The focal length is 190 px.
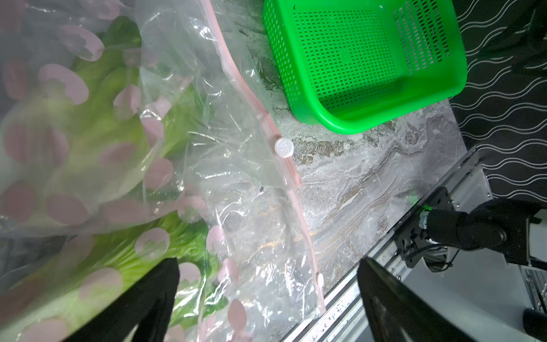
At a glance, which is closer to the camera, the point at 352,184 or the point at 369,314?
the point at 369,314

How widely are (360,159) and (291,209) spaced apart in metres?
0.17

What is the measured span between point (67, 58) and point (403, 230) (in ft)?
1.68

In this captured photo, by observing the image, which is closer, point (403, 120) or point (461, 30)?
point (403, 120)

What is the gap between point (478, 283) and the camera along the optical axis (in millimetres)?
461

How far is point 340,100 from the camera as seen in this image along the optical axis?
0.36 metres

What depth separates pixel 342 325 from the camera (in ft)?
1.03

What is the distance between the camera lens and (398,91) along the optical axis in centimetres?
42.2

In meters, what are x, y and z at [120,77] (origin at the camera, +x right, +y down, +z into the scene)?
(-0.111, -0.058, 0.142)

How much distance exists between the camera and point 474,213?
0.32m

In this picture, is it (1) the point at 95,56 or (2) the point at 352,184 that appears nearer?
(1) the point at 95,56

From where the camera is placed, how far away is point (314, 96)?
0.729ft

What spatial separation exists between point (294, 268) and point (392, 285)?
0.797 ft

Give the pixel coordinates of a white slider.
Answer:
[284,147]

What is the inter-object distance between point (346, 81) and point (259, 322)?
40.2cm

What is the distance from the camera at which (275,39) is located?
0.924 feet

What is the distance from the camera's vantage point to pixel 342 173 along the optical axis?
34.4cm

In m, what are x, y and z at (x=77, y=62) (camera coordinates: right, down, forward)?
(-0.138, -0.066, 0.136)
